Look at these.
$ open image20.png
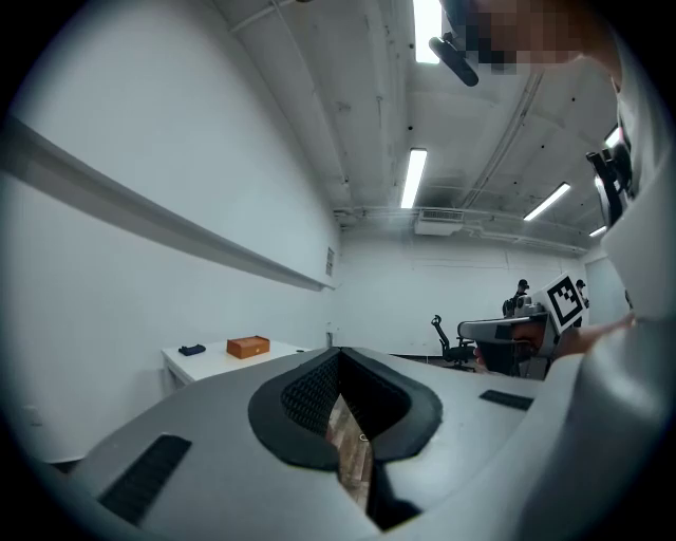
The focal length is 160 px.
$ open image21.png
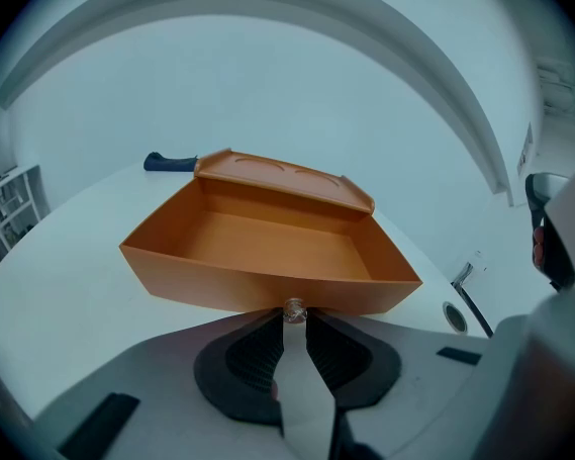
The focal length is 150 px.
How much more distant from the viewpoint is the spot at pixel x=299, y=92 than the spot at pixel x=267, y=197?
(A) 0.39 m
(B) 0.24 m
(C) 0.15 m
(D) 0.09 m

B

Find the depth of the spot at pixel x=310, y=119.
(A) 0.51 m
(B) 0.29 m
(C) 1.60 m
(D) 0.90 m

A

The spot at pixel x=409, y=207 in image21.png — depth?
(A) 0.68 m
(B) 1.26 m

A

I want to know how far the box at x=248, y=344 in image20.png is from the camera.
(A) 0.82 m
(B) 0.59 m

A

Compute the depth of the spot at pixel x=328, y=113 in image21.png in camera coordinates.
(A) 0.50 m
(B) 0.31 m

A

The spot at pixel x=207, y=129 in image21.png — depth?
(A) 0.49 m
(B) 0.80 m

A

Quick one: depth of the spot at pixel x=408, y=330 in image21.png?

0.05 m

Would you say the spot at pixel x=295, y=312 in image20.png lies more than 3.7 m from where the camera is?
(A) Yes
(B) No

B

